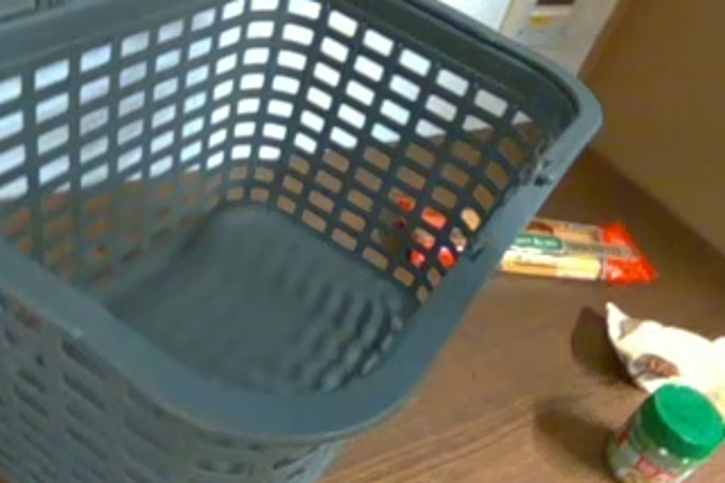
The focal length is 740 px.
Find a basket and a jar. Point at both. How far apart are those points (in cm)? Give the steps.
Basket: at (206, 161), depth ≈ 64.3 cm
Jar: at (674, 432), depth ≈ 59.3 cm
Gap in the image plane ≈ 45.1 cm
Depth gap = 64.3 - 59.3 = 5.0 cm
Total distance = √(gap in the image plane² + depth gap²) = √(45.1² + 5.0²) = 45.4 cm
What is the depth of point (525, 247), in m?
0.819
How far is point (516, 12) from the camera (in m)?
0.905
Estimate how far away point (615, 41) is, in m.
1.069
